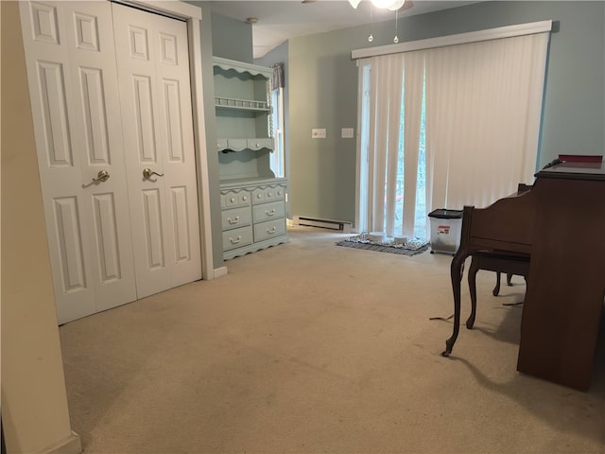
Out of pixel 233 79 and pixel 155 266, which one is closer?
pixel 155 266

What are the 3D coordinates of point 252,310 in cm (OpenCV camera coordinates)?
(-34, 57, 288)

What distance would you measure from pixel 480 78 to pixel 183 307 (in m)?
3.46

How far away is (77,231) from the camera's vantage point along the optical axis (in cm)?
272

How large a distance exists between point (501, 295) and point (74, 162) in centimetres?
306

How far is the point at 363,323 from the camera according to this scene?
2.65m

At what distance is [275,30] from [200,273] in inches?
122

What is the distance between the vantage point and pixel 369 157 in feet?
16.4

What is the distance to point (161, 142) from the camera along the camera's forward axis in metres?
3.13

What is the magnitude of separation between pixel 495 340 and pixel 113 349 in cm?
215

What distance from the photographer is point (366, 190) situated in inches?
203

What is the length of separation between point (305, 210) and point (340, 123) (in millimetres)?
1269

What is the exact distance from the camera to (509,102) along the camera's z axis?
398cm

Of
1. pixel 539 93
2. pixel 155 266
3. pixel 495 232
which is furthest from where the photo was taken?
pixel 539 93

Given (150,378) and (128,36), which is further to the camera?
(128,36)

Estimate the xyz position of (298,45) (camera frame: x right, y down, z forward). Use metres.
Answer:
(-0.05, -2.30, 5.38)

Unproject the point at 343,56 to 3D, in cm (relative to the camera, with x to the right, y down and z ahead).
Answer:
(49, -203, 502)

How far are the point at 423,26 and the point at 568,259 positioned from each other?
339 centimetres

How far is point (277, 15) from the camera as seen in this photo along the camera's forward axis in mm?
4340

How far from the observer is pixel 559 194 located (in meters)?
1.80

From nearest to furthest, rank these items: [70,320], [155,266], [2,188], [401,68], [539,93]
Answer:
[2,188] < [70,320] < [155,266] < [539,93] < [401,68]

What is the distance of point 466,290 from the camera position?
320 centimetres

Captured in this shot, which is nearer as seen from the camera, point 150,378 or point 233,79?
point 150,378
